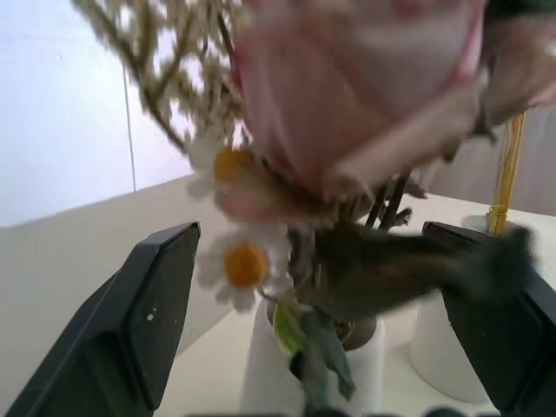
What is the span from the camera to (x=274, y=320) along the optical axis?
0.457 ft

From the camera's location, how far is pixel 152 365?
6.8cm

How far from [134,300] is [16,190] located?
592mm

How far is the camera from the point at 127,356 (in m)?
0.061

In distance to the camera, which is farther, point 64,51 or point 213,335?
point 64,51

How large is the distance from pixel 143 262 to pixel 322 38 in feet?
0.221

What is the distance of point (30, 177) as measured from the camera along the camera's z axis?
532 mm

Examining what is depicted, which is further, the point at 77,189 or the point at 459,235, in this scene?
the point at 77,189

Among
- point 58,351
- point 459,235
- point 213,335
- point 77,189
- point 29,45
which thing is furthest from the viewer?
point 77,189

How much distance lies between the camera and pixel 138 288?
0.215ft

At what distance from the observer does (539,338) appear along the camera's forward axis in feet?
0.197

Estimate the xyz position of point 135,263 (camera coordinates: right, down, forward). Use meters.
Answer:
(-0.030, 0.011, 0.073)

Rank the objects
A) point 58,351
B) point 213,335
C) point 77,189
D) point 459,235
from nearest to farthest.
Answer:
point 58,351, point 459,235, point 213,335, point 77,189

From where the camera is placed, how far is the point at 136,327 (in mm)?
62

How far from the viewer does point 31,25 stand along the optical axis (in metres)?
0.488

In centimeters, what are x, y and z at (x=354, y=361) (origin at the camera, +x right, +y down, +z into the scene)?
(3.1, 6.1, 13.8)

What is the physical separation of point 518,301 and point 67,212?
68.2 centimetres

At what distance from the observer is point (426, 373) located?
287 millimetres

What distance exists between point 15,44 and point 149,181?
13.34 inches

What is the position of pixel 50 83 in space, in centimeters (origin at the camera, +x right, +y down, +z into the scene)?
(-35.4, -20.0, 52.6)

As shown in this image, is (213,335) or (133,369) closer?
(133,369)

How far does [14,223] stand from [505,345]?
0.647m
